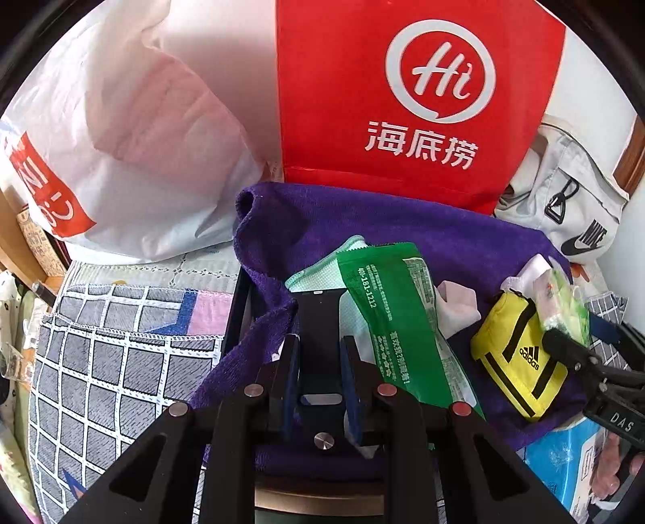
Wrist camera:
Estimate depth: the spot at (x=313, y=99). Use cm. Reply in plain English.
The scene depth at the spot at (x=313, y=99) is 14.0cm.

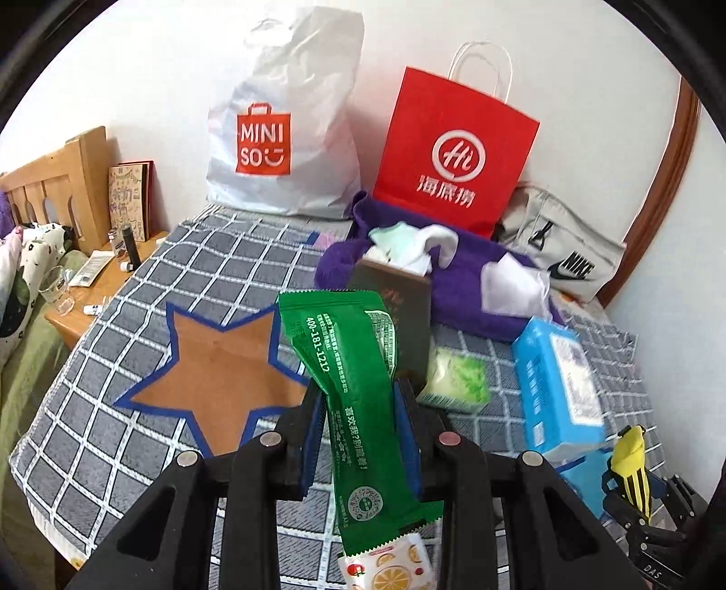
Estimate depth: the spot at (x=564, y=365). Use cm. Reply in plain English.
The scene depth at the spot at (x=564, y=365) is 23.8cm.

